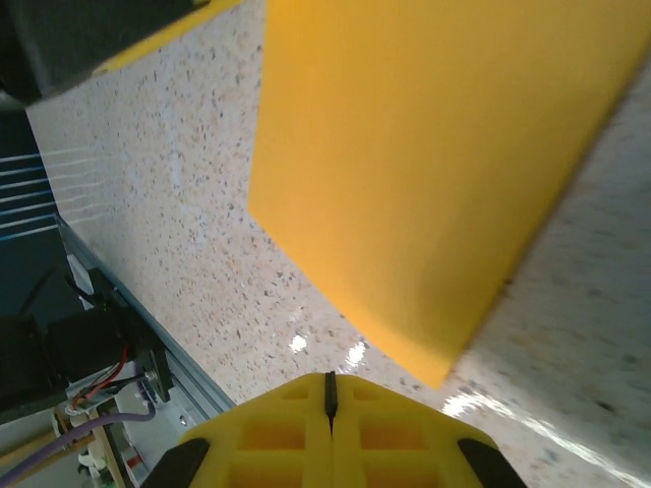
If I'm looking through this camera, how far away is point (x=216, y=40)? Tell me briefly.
Maybe 140 millimeters.
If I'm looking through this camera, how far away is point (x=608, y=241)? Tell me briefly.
Maybe 69 millimeters.
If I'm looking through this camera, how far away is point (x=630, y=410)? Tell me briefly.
Maybe 75 millimeters.
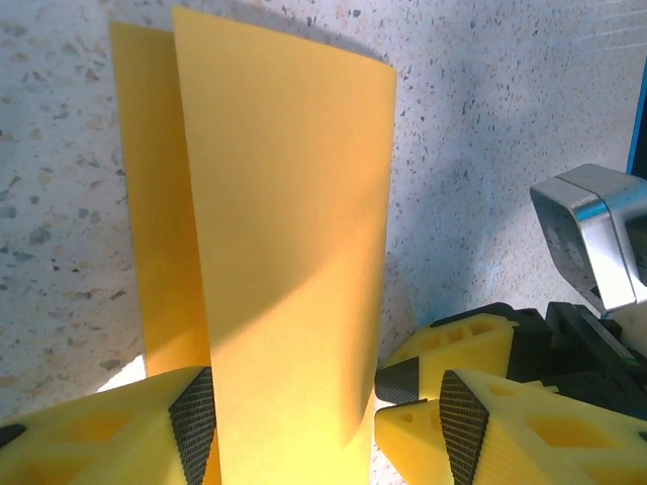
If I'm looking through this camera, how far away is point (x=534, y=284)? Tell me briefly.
Maybe 308 millimeters.
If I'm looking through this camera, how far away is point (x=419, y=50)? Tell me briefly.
Maybe 154 millimeters.
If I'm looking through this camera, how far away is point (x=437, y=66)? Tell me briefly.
Maybe 165 millimeters.
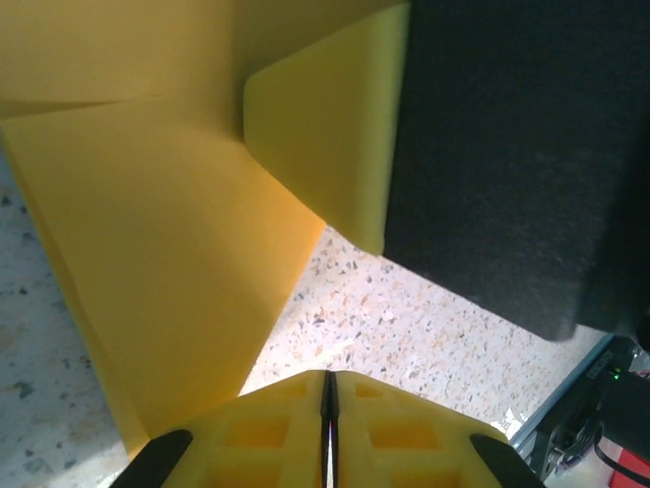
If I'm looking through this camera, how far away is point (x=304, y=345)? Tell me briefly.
Maybe 114 millimeters.
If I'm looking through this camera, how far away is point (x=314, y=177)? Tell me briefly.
Maybe 66 millimeters.
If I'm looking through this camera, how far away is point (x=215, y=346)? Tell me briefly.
Maybe 94 millimeters.
